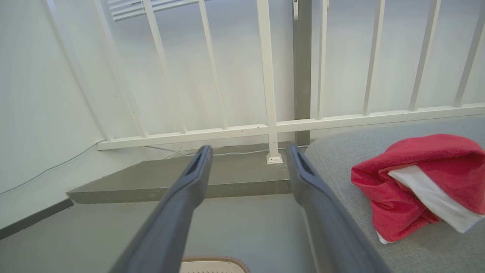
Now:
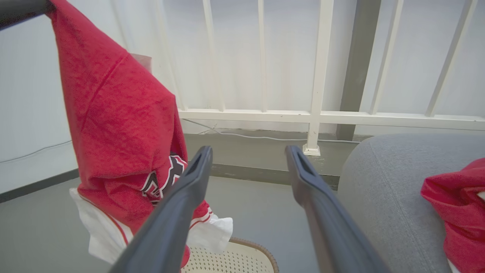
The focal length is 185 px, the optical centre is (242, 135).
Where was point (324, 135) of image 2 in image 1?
[284, 144]
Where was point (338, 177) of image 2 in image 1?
hidden
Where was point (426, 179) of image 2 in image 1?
[352, 168]
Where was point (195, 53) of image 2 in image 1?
[151, 80]
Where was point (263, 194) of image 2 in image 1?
[234, 209]
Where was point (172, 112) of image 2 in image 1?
moved
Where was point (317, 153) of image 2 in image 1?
[280, 160]
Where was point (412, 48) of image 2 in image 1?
[343, 60]
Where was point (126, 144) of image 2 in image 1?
moved
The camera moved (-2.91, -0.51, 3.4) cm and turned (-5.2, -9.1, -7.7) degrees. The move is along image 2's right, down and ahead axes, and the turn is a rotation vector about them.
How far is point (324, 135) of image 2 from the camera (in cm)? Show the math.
In image 1: (284, 144)
Lens distortion: small
Without the rotation = (284, 144) rotated by (5.2, 9.1, 7.7) degrees = (316, 135)
Shift in x = 316 - 324 = -8 px, too small to triangulate
Depth by eye ≈ 94.7 cm
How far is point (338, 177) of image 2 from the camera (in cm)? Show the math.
In image 1: hidden, so can't triangulate
Depth by eye ≈ 67.9 cm
